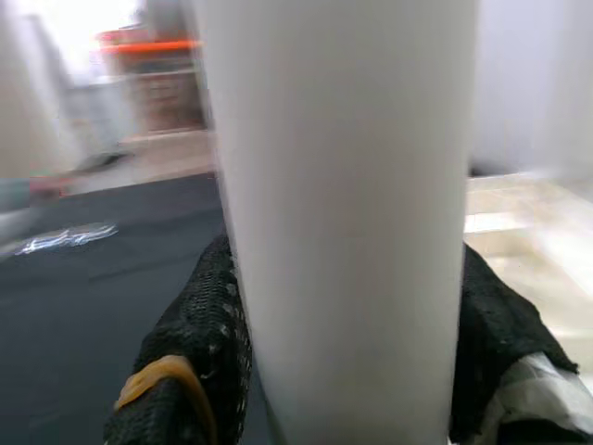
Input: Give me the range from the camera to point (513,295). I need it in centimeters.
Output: About 6.3 centimeters.
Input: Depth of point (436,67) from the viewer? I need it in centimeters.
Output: About 5.2 centimeters.
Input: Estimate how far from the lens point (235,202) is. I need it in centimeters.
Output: About 5.6 centimeters.
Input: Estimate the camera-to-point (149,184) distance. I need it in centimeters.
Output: About 84.8 centimeters.
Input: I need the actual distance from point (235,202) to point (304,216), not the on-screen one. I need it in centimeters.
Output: About 1.1 centimeters.
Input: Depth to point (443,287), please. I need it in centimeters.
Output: About 5.5 centimeters.
